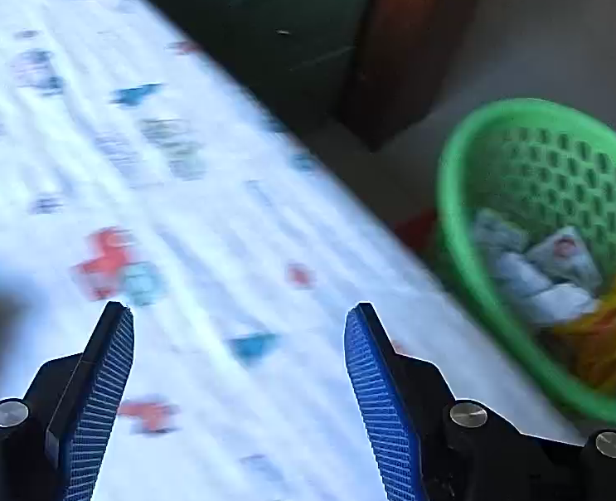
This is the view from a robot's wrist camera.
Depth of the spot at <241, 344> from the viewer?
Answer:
220 millimetres
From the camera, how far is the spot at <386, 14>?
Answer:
1091 millimetres
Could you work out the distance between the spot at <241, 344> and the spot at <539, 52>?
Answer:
2233 millimetres
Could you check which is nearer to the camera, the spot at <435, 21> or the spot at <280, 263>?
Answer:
the spot at <280, 263>
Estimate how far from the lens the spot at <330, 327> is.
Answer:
233 millimetres
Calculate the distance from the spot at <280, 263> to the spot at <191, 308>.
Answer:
48 millimetres
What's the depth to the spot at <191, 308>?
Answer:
223 millimetres
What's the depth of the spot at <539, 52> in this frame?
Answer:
1975 millimetres
